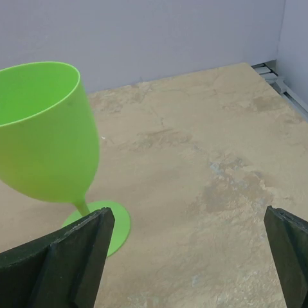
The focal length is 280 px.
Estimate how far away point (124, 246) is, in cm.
27.4
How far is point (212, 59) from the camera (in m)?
0.526
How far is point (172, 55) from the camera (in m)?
0.499
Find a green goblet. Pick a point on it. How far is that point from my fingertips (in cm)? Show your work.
Where the fingertips would meet: at (189, 207), depth ≈ 14.8 cm
Green goblet: at (30, 134), depth ≈ 16.0 cm
Forward = object depth - fingertip depth = 16.0 - 14.8 = 1.2 cm
Right of the fingertips ≈ -9.2 cm
Down from the fingertips ≈ -4.0 cm
Distance = √(forward² + right² + down²) = √(1.2² + (-9.2)² + (-4.0)²) = 10.1 cm
